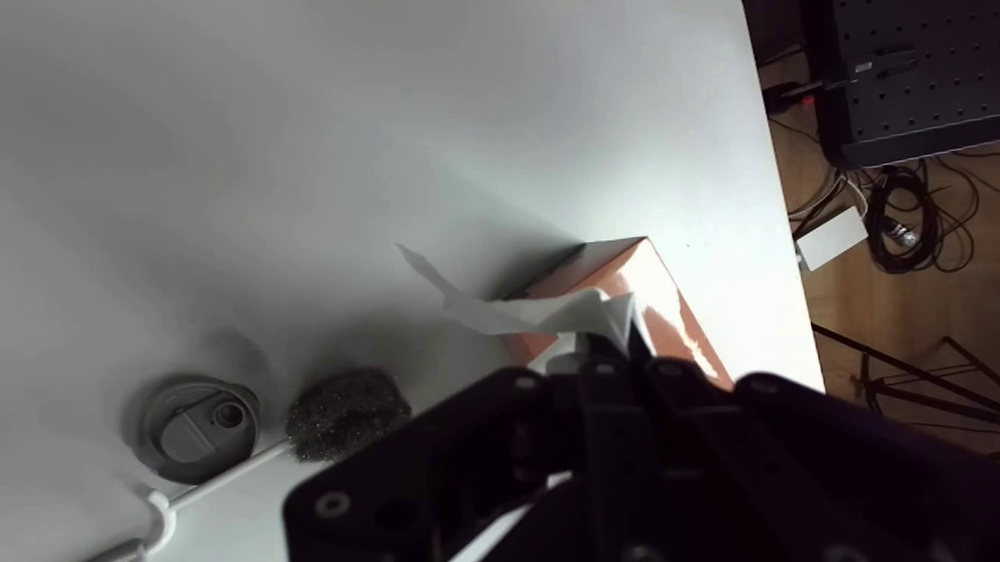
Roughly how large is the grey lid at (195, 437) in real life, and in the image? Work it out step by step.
Real size ~ 8.6 cm
Endpoints: (183, 483), (212, 378)
Apparent size = sqrt((212 - 183)**2 + (483 - 378)**2) = 109 px
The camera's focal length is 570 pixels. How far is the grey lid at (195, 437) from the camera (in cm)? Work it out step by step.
Distance from the camera = focal length * real size / apparent size = 570 * 8.6 / 109 = 45.0 cm
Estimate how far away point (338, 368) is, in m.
0.49
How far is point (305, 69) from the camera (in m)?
0.47
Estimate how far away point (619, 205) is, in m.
0.53
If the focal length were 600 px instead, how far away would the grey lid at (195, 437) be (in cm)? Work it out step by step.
Distance from the camera = focal length * real size / apparent size = 600 * 8.6 / 109 = 47.3 cm
